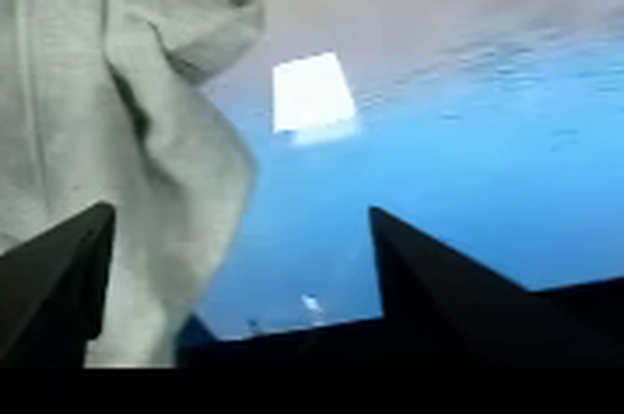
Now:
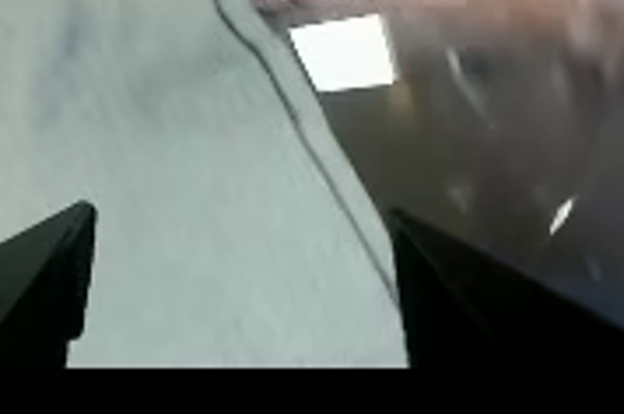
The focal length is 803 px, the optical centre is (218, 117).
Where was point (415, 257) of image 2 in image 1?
on the gripper
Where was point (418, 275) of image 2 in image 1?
on the gripper
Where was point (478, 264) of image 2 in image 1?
on the gripper
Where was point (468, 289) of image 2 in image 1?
on the gripper
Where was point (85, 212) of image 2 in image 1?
on the gripper
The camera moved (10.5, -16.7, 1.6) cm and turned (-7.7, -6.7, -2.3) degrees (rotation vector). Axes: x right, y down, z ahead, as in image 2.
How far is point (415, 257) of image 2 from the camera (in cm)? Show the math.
Match in image 1: it moves with the camera, so can't triangulate
Depth ≈ 17.1 cm
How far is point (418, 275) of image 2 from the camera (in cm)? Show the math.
Match in image 1: it moves with the camera, so can't triangulate
Depth ≈ 17.0 cm
